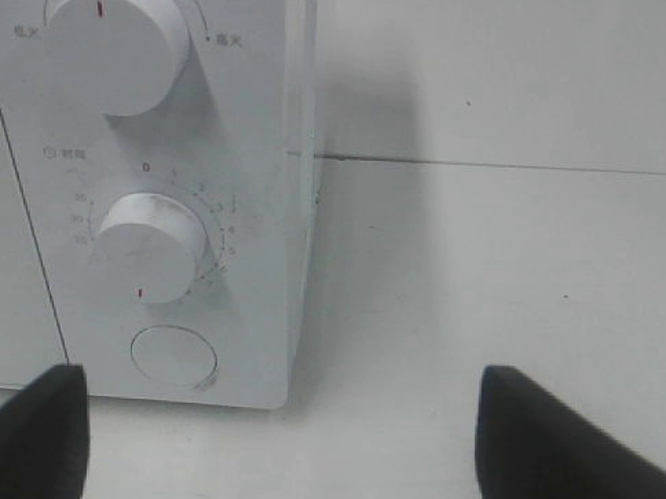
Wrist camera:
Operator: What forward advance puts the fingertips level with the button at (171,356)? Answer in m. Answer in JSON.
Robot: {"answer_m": 0.146}
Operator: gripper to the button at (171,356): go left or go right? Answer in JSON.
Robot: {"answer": "left"}
